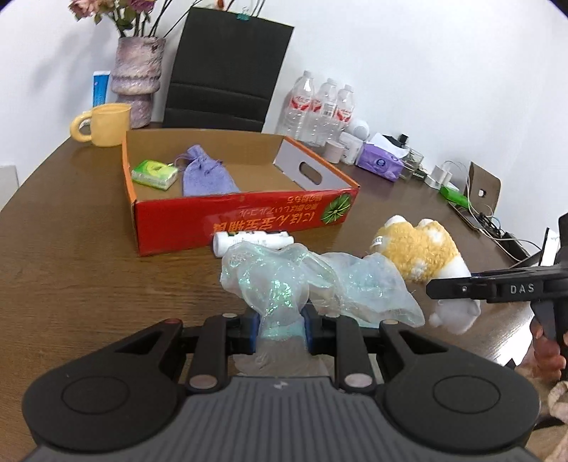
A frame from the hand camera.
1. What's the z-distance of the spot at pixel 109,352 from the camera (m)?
0.063
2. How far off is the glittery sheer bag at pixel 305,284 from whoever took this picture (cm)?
14.0
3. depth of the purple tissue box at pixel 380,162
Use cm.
73.7
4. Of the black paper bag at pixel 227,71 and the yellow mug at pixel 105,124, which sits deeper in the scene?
black paper bag
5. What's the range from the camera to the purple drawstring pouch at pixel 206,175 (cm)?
40.6
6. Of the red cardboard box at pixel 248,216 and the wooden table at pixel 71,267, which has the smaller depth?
wooden table
